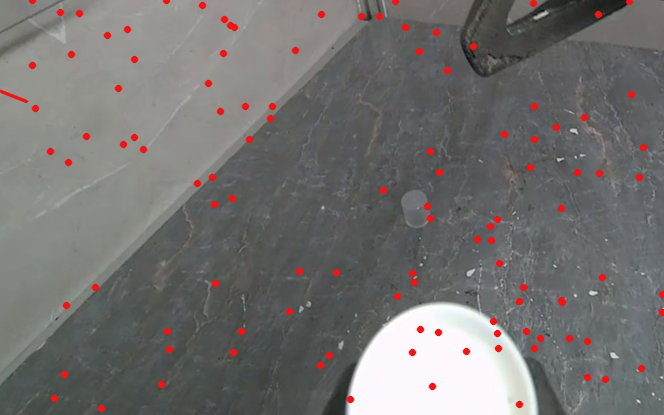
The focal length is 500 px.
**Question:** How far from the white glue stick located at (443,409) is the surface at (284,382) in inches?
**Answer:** around 15.5 inches

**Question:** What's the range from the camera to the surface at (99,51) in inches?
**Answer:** around 21.1 inches

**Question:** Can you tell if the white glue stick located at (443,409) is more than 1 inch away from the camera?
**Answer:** yes

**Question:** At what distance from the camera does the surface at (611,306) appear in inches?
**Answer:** around 15.1 inches

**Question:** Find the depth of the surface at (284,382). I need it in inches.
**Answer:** around 17.3 inches

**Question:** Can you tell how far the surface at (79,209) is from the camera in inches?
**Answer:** around 22.4 inches

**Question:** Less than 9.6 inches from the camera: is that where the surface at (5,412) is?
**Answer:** no

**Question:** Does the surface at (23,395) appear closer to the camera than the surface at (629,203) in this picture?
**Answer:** no

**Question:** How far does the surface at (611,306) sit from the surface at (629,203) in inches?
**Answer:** around 4.3 inches

